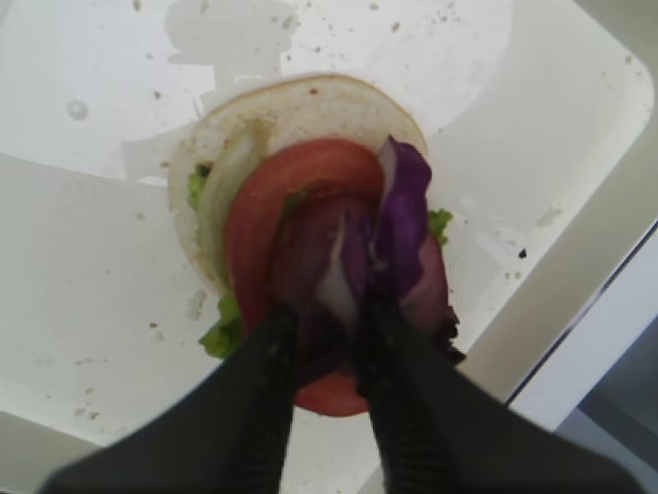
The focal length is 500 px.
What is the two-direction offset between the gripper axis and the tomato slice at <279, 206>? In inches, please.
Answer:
0.6 in to the left, 0.8 in up
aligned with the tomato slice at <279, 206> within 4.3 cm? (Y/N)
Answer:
Y
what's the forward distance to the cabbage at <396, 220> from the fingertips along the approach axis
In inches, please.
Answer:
0.5 in
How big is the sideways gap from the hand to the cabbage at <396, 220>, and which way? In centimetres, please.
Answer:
1.5 cm to the right
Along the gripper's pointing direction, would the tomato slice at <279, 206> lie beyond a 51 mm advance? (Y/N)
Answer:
N
